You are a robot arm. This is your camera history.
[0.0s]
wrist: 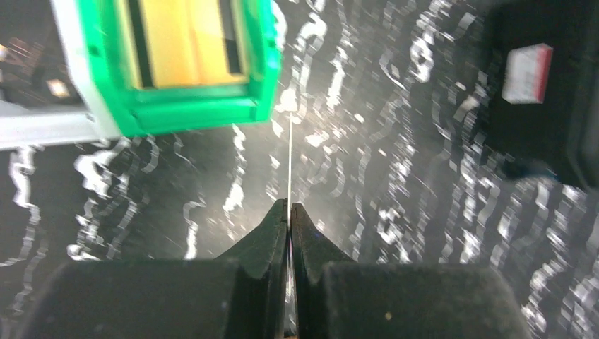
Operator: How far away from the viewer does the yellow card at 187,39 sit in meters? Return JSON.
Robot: {"result_m": 0.249}
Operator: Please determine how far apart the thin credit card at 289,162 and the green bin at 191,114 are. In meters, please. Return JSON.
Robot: {"result_m": 0.112}
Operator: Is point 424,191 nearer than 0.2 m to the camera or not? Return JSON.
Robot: {"result": false}
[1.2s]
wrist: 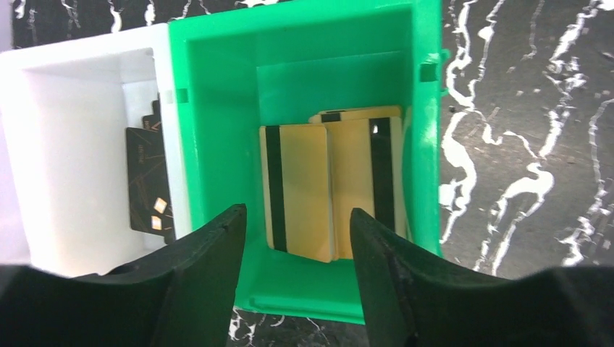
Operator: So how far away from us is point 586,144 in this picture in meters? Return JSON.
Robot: {"result_m": 0.170}
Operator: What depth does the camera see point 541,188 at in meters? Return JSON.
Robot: {"result_m": 0.180}
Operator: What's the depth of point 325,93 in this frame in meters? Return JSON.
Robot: {"result_m": 0.205}
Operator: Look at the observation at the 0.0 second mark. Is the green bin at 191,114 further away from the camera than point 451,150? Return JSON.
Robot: {"result": false}
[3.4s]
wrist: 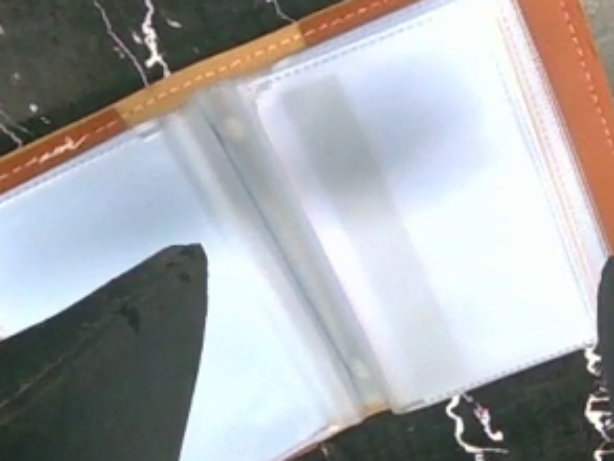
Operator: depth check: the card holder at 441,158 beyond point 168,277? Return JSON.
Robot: {"result": true}
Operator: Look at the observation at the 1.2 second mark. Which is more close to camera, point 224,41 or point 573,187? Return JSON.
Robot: {"result": "point 224,41"}
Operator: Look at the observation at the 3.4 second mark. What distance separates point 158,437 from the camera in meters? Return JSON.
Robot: {"result_m": 0.129}
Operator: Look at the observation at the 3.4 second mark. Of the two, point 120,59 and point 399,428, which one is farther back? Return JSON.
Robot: {"result": "point 399,428"}
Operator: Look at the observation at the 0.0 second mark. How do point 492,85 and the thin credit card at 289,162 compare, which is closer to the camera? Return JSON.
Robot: {"result": "thin credit card at 289,162"}
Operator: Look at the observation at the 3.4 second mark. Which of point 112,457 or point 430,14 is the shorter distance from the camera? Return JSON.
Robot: {"result": "point 112,457"}
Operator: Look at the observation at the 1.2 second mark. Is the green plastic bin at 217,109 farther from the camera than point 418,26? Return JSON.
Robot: {"result": true}
